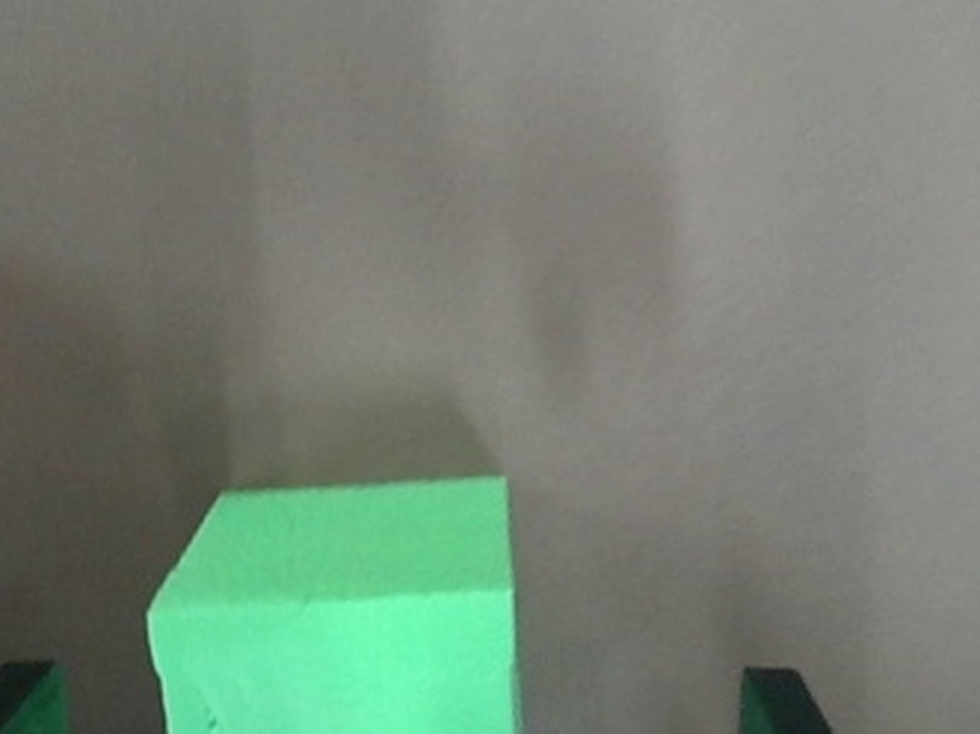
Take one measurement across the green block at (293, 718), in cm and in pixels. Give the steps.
True size ≈ 5.4 cm
Edges: (170, 726), (516, 705)
Apparent size = √((516 − 170)² + (726 − 705)²) = 347 px
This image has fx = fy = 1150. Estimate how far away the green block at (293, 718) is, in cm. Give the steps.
Distance = focal length × true size / apparent size = 1150 × 5.4 / 347 = 17.9 cm
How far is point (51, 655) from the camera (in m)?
0.245
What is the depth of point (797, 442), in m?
0.238
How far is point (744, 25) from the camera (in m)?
0.227
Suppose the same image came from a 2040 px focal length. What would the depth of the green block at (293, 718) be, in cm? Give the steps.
Distance = focal length × true size / apparent size = 2040 × 5.4 / 347 = 31.7 cm
